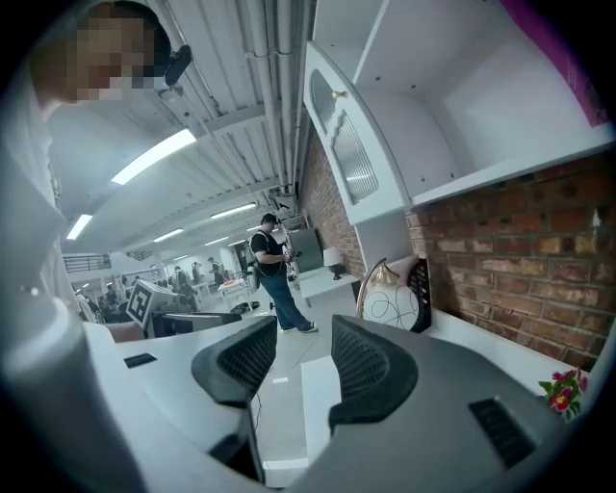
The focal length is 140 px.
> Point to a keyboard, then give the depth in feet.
Not in view.
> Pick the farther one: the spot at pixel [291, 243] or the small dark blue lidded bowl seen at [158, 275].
Not in the image.
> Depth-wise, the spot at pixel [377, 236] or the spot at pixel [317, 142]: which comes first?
spot at pixel [377, 236]
